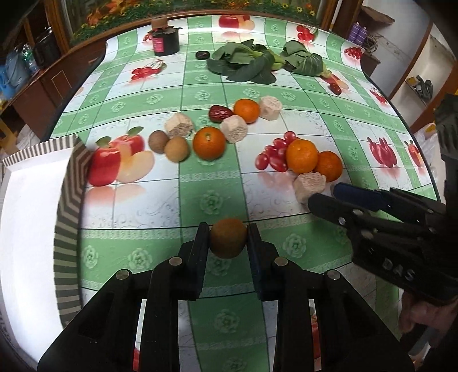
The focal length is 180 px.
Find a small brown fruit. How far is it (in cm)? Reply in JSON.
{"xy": [228, 238], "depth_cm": 10.5}
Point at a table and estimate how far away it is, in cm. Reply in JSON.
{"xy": [211, 200], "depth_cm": 15.5}
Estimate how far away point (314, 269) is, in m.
0.134
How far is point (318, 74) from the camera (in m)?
0.271
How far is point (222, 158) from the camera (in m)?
0.174
